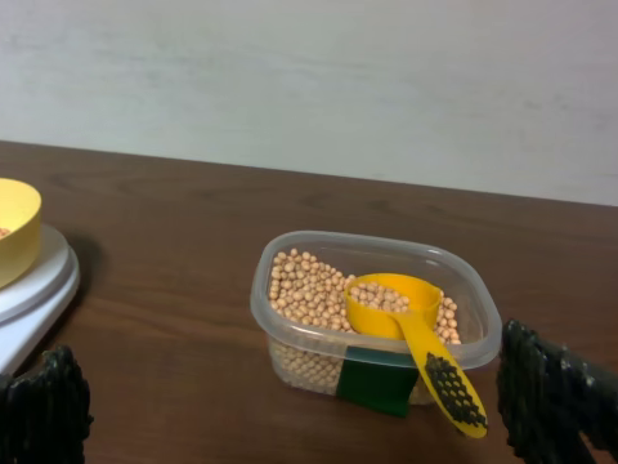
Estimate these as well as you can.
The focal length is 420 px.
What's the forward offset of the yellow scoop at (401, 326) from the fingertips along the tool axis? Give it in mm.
Roughly 132 mm.
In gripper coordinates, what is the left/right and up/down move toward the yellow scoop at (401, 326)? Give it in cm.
It's 7.3 cm to the right and 8.5 cm down in the gripper's frame.
